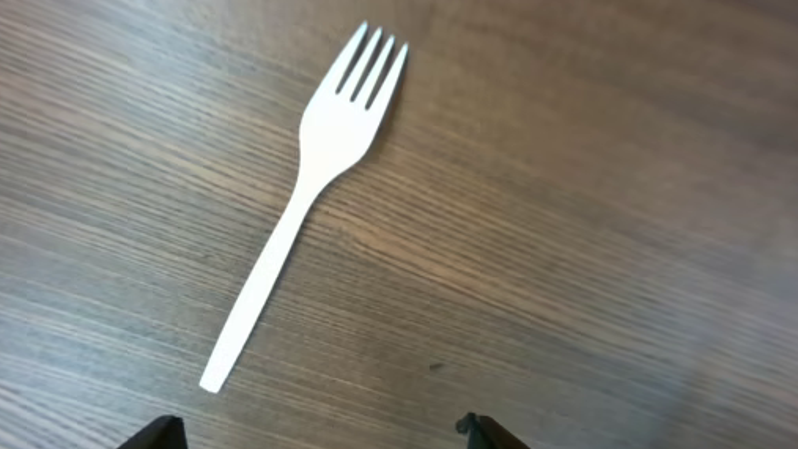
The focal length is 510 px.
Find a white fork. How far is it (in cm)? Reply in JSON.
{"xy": [340, 118], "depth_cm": 19.2}
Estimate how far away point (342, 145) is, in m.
0.196
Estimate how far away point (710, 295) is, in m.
0.215
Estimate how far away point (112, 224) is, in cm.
21.9
